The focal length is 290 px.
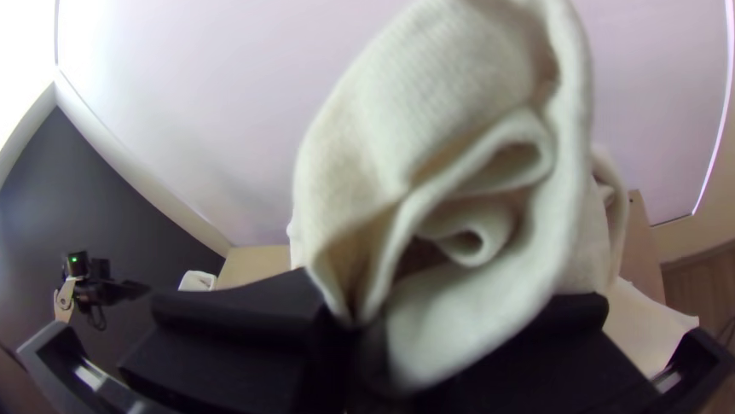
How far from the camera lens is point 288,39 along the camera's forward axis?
1.379 ft

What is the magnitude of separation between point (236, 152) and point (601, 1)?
852mm

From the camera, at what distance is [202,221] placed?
1.333 meters

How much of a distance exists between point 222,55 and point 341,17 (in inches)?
10.64

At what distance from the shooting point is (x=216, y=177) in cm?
87.9

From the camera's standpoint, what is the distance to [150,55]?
50.0 cm

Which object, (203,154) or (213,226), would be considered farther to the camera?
(213,226)

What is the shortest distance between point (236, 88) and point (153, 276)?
1.551m

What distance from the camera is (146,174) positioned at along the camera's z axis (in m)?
1.101

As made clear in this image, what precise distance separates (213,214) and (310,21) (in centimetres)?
102.6

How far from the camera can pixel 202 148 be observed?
0.766 metres

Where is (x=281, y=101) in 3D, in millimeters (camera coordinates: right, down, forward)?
(-174, -208, 541)

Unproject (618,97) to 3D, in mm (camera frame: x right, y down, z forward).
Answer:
(412, -168, 322)

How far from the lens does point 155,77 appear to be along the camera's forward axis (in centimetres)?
56.1

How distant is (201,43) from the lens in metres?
0.454

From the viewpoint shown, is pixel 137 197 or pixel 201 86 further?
pixel 137 197
